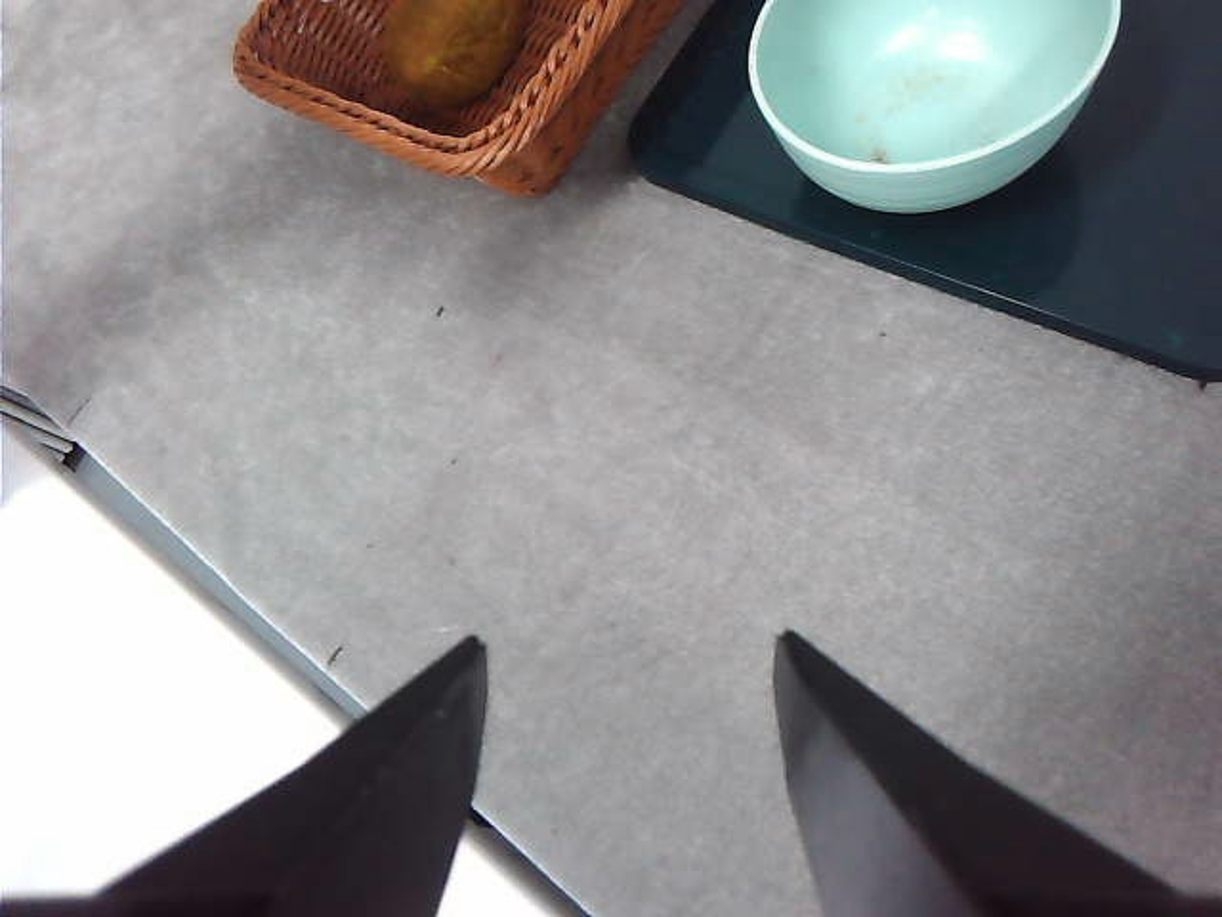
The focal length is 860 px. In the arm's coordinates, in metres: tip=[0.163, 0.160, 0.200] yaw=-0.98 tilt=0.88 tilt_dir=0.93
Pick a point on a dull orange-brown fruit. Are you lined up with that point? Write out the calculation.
Dull orange-brown fruit: pixel (447, 48)
Where the gripper would land if lowered vertically: (834, 779)
Offset right in the picture ≈ -0.133 m
Offset up in the picture ≈ 0.303 m
Picture right, in the arm's axes = (cos(yaw), sin(yaw)) = (cos(-0.98), sin(-0.98)) = (0.557, -0.830)
Picture up, in the arm's axes = (-sin(yaw), cos(yaw)) = (0.830, 0.557)
Move = offset right × picture right + offset up × picture up = -0.133 × (0.557, -0.830) + 0.303 × (0.830, 0.557) = (0.177, 0.279) m
New position = tip + move = (0.163, 0.160) + (0.177, 0.279) = (0.340, 0.439) m
Length of the move = √(0.177² + 0.279²) = 0.330 m
Lined up (within 0.02 m)? 0.330 ≥ 0.02, so no
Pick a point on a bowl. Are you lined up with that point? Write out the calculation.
Bowl: pixel (913, 106)
Where the gripper would land if lowered vertically: (834, 779)
Offset right in the picture ≈ 0.057 m
Offset up in the picture ≈ 0.253 m
Picture right, in the arm's axes = (cos(yaw), sin(yaw)) = (cos(-0.98), sin(-0.98)) = (0.557, -0.830)
Picture up, in the arm's axes = (-sin(yaw), cos(yaw)) = (0.830, 0.557)
Move = offset right × picture right + offset up × picture up = 0.057 × (0.557, -0.830) + 0.253 × (0.830, 0.557) = (0.242, 0.094) m
New position = tip + move = (0.163, 0.160) + (0.242, 0.094) = (0.405, 0.254) m
Length of the move = √(0.242² + 0.094²) = 0.260 m
Lined up (within 0.02 m)? 0.260 ≥ 0.02, so no
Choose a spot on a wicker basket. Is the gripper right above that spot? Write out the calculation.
Wicker basket: pixel (308, 56)
Where the gripper would land if lowered vertically: (834, 779)
Offset right in the picture ≈ -0.221 m
Offset up in the picture ≈ 0.341 m
Picture right, in the arm's axes = (cos(yaw), sin(yaw)) = (cos(-0.98), sin(-0.98)) = (0.557, -0.830)
Picture up, in the arm's axes = (-sin(yaw), cos(yaw)) = (0.830, 0.557)
Move = offset right × picture right + offset up × picture up = -0.221 × (0.557, -0.830) + 0.341 × (0.830, 0.557) = (0.160, 0.373) m
New position = tip + move = (0.163, 0.160) + (0.160, 0.373) = (0.323, 0.533) m
Length of the move = √(0.160² + 0.373²) = 0.406 m
Lined up (within 0.02 m)? 0.406 ≥ 0.02, so no
